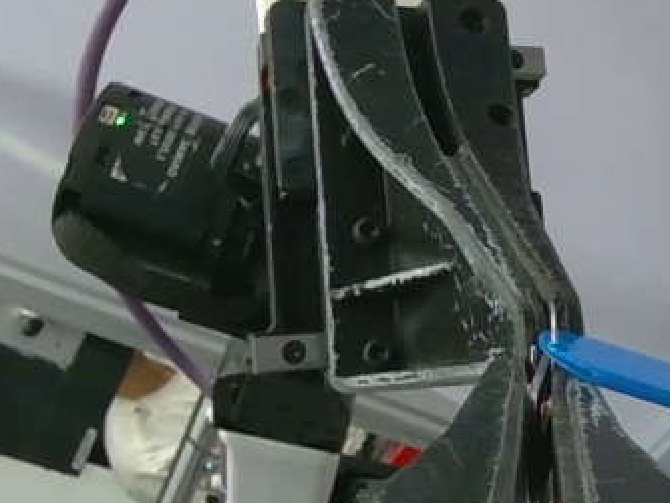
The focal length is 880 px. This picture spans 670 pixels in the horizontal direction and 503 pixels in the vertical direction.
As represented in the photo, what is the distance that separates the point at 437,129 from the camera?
20.0 cm

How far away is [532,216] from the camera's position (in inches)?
6.73

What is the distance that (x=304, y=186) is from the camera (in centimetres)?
22.3

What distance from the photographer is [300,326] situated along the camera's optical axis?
0.744 ft

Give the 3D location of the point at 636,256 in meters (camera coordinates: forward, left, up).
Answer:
(0.758, -0.272, -0.004)

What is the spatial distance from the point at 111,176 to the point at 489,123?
0.135 m

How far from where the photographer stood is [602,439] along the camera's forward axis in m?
0.101

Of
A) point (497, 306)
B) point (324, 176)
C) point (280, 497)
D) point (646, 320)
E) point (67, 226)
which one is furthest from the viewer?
point (646, 320)

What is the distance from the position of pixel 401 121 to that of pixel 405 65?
0.020 meters

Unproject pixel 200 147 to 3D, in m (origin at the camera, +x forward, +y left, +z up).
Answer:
(0.297, 0.041, 0.033)

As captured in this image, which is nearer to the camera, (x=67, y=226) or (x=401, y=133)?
(x=401, y=133)

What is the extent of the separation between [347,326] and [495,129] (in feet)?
0.187

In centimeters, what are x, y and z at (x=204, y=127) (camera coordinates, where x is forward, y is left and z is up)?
(30.1, 4.0, 4.0)

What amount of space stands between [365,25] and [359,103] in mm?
26

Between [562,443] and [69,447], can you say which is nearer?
[562,443]

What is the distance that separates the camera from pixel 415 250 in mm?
200

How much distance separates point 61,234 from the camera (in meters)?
0.305

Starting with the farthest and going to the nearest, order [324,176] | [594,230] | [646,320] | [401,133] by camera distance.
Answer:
[646,320]
[594,230]
[324,176]
[401,133]

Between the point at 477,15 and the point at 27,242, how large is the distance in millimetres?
652

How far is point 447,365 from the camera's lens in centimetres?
18.1

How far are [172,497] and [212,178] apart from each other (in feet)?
3.272

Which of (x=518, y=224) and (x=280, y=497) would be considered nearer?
(x=518, y=224)

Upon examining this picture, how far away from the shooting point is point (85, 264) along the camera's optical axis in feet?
1.017
